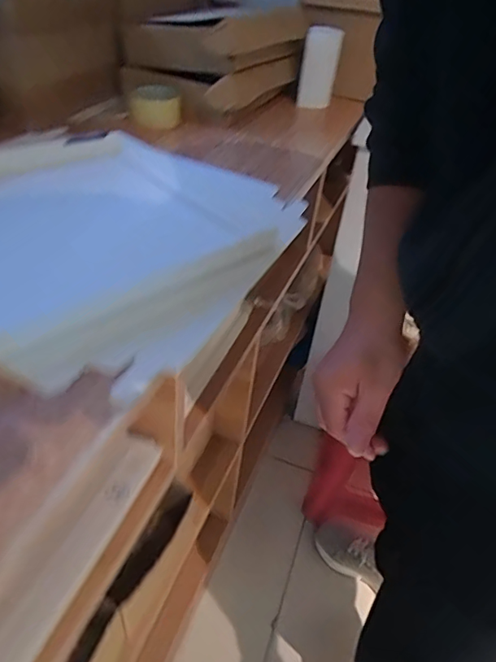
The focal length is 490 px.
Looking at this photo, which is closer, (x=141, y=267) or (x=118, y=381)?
(x=118, y=381)

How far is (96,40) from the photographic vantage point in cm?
81.8

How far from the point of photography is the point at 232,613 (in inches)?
40.55

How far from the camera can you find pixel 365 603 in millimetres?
1067

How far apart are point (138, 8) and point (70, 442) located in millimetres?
862

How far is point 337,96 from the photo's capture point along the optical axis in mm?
1025

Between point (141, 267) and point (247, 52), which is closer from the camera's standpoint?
point (141, 267)

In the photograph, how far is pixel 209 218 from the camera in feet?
2.438

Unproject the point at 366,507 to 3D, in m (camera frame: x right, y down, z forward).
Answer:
(0.285, 0.426, 1.189)

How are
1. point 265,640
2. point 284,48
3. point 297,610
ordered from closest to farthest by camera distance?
1. point 284,48
2. point 265,640
3. point 297,610

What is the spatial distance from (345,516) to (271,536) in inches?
7.27

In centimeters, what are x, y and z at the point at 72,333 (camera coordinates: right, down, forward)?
(-14.3, 0.2, 40.4)

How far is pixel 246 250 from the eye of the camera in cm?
52.9

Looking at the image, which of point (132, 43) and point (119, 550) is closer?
point (119, 550)

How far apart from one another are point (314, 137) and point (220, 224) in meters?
0.410

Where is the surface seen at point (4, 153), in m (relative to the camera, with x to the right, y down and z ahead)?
(-0.311, -0.227, 0.631)

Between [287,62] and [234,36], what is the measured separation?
0.195m

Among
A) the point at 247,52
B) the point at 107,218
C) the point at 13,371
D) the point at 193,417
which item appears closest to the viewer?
the point at 13,371

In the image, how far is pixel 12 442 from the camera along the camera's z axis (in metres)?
0.331

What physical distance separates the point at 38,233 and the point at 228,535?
0.816 m

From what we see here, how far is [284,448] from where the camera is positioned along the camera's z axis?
1.434 metres

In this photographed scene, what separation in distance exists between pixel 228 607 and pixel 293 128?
3.278 feet

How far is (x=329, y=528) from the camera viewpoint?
1180 millimetres
